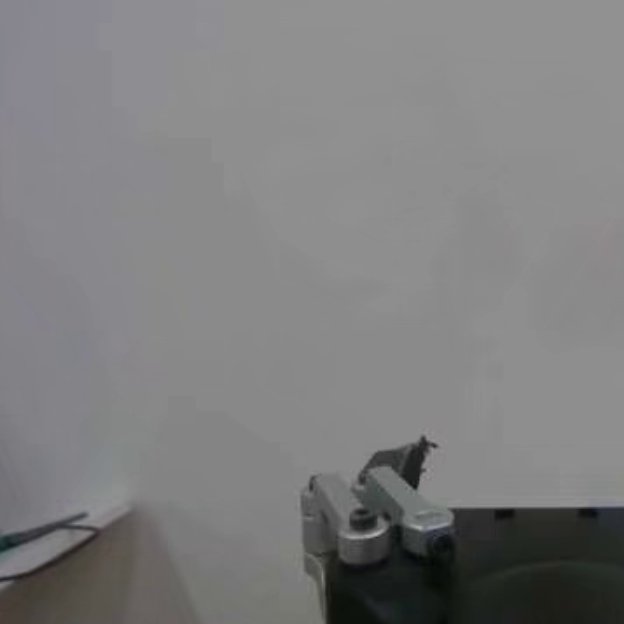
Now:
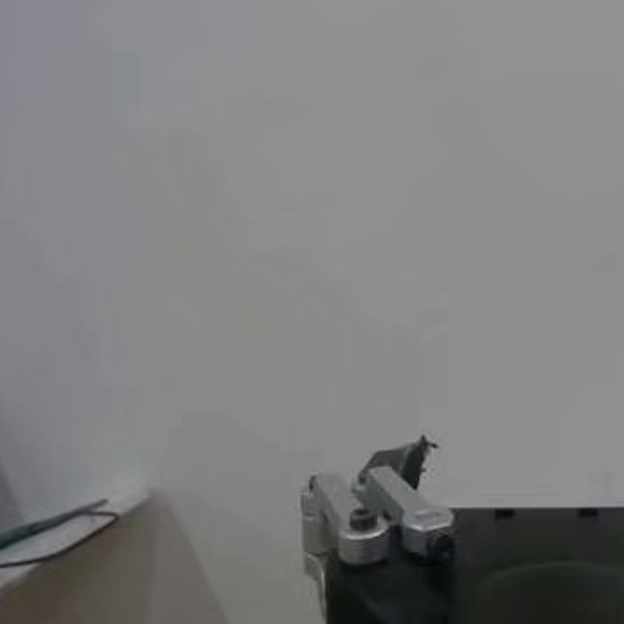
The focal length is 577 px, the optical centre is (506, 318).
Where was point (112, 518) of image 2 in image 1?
[92, 532]
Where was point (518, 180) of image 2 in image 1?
[513, 202]
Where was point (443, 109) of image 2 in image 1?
[440, 129]
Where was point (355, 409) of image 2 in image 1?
[344, 426]
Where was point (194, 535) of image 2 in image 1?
[177, 550]
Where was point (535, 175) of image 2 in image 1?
[530, 197]
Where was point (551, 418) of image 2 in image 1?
[540, 439]
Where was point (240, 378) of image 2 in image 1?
[228, 392]
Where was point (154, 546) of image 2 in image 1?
[135, 560]
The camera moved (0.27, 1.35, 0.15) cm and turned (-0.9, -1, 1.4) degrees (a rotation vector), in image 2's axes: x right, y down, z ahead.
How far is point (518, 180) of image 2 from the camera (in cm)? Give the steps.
Same point in image 1: (513, 202)
Lens distortion: small
With the camera's turn undone = (513, 202) rotated by (0.9, 1, -1.4) degrees = (520, 192)
Shift in y = 192 - 180 = 12 px
Pixels from centre = 192 - 318 = -126 px
Depth = (focal length × move down - pixels from centre × move ahead) / shift = (577 × 1.35 - (-126) × 0.15) / 12 = (778.95 - (-18.9)) / 12 = 797.85 / 12 = 66.5 cm
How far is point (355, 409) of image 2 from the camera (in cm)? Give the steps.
Same point in image 1: (344, 426)
Lens distortion: small
With the camera's turn undone = (344, 426) rotated by (0.9, 1, -1.4) degrees = (358, 420)
Shift in y = 420 - 409 = 11 px
Pixels from centre = 420 - 318 = 102 px
Depth = (focal length × move down - pixels from centre × move ahead) / shift = (577 × 1.35 - 102 × 0.15) / 11 = (778.95 - 15.3) / 11 = 763.65 / 11 = 69.4 cm
